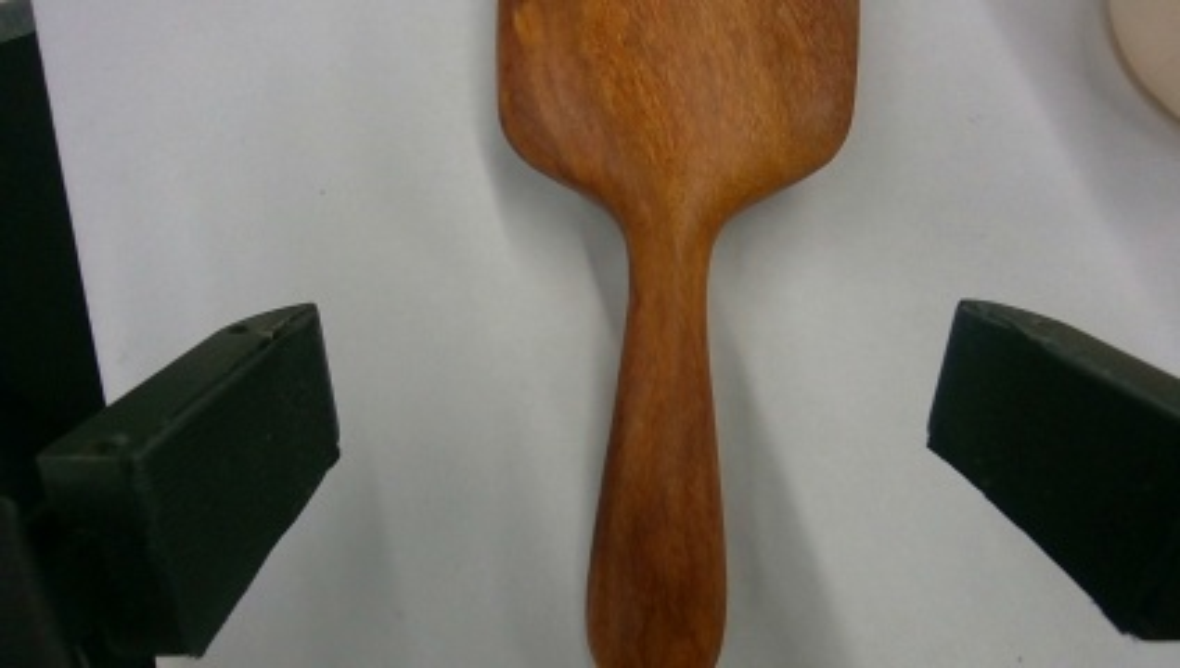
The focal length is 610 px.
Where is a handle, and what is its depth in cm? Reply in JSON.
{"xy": [658, 558], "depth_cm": 12.6}
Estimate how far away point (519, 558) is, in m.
0.145
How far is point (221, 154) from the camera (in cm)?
17.1
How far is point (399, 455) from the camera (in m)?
0.151
